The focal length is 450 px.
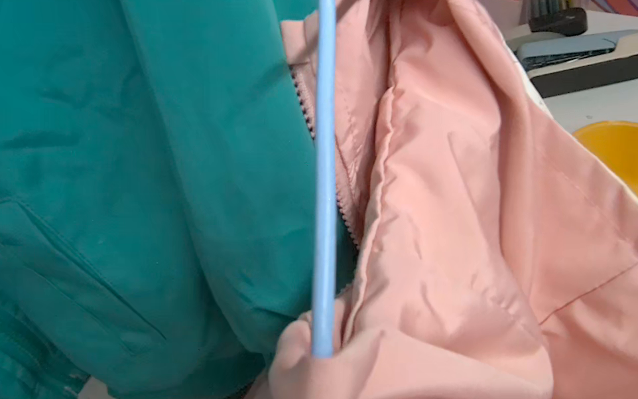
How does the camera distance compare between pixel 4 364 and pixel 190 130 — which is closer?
pixel 190 130

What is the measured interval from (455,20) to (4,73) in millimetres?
155

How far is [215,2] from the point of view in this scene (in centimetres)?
13.0

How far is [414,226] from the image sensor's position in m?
0.143

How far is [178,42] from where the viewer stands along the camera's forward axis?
13.5 cm

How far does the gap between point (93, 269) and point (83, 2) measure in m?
0.102

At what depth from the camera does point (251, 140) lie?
0.155m

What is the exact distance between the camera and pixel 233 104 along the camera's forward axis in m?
0.148

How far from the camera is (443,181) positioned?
0.152 metres

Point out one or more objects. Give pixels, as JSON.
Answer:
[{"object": "thin light-blue wire hanger", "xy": [325, 133]}, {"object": "pale pink jacket", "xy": [499, 271]}]

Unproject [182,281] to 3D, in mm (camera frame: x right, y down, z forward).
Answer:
(-68, 37, 221)

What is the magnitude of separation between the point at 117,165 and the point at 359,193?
10.1 cm

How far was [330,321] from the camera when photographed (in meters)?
0.094

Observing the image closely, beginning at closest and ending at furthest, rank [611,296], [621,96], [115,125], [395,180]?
1. [395,180]
2. [115,125]
3. [611,296]
4. [621,96]

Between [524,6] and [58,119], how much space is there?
2.022 feet

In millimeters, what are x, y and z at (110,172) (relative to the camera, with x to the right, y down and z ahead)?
(-86, -11, 181)

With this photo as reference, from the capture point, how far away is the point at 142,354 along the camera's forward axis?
242 millimetres
